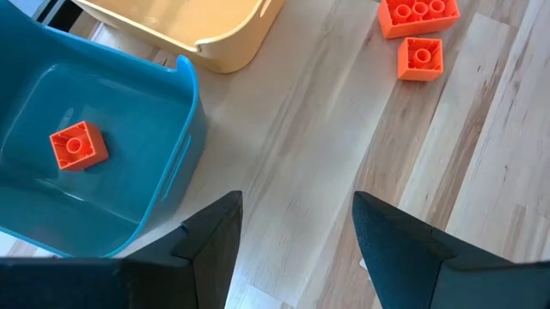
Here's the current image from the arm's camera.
Prompt: State the gripper-frame displacement from the fingertips to the teal bin @ (79,213).
(1) 18 cm left, 7 cm up, 11 cm forward (2) 18 cm left, 7 cm down, 11 cm forward (3) 18 cm right, 7 cm down, 11 cm forward (4) 18 cm right, 7 cm up, 11 cm forward
Response: (2)

